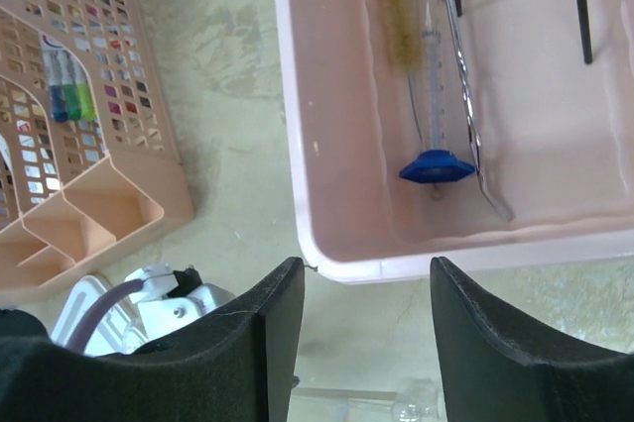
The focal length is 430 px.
The gripper's remaining advance to be level with the pink tub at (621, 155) is fourteen centimetres.
The lateral correction needed for the pink tub is to the right.
